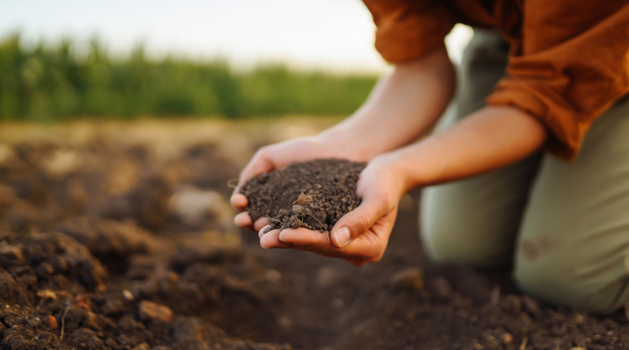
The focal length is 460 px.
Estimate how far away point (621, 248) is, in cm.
60.3
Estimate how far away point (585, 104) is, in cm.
52.6
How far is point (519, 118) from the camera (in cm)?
55.4
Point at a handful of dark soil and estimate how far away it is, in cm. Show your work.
Position in the image: (305, 194)
Opposite edges: (248, 205), (355, 185)
Size in the image = sqrt((355 - 248)^2 + (205 - 185)^2) = 109 px
True size ≈ 12.0 cm
Distance = focal length * true size / size in the image = 460 * 12.0 / 109 = 50.6 cm
